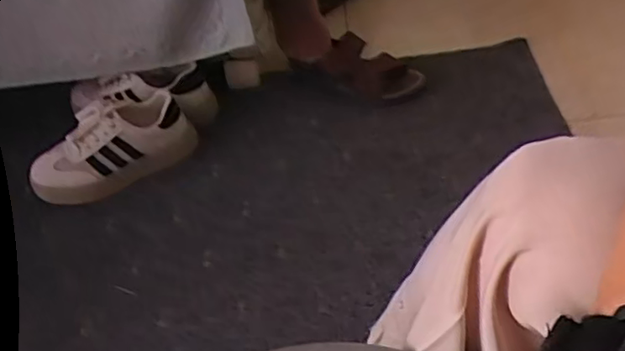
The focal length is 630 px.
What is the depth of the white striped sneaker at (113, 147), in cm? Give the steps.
Opposite edges: (30, 184), (180, 109)
Actual size parallel to the image plane ≈ 25.9 cm
Size in pixels = √((180 - 30)² + (184 - 109)²) = 168 px
Distance from the camera = focal length · actual size / size in pixels = 630 · 25.9 / 168 = 97.1 cm
